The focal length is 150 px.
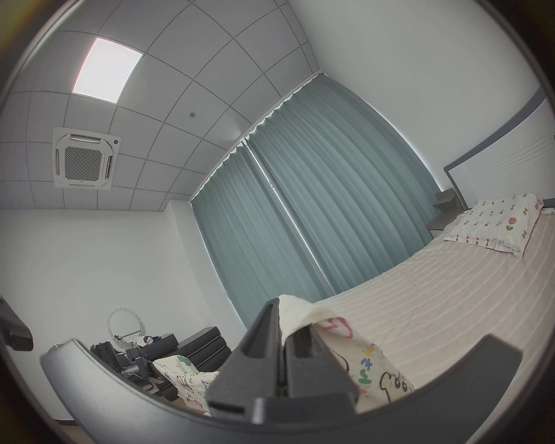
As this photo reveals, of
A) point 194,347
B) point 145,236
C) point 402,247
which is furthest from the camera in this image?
point 145,236

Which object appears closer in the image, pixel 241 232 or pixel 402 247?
pixel 402 247

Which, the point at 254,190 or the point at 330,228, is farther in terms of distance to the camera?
the point at 254,190

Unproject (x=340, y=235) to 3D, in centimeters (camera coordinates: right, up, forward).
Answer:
(70.9, -14.5, 158.8)

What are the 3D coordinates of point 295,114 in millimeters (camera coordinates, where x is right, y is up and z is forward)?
(254, 1506, 1801)

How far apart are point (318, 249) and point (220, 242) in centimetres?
162.4

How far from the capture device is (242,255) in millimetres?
2220

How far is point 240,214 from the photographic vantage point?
87.79 inches

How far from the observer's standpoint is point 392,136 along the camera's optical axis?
1.280 metres

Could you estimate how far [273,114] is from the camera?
6.467 feet

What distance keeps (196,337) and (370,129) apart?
11.463 ft

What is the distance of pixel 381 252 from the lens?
4.521ft

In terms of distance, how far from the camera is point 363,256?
147.0cm

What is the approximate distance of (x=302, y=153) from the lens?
5.813 feet

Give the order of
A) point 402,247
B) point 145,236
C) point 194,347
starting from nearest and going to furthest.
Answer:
point 402,247, point 194,347, point 145,236

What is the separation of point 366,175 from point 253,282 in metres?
2.076

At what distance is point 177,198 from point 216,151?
127.3 cm

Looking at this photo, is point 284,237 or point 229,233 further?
point 229,233

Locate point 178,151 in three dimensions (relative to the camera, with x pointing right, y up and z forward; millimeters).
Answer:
(-1411, 1010, 1782)

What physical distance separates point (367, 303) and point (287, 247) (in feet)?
3.805

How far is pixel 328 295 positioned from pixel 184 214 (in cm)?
277.9

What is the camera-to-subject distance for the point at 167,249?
233.7cm

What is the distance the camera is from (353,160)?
1.498 meters
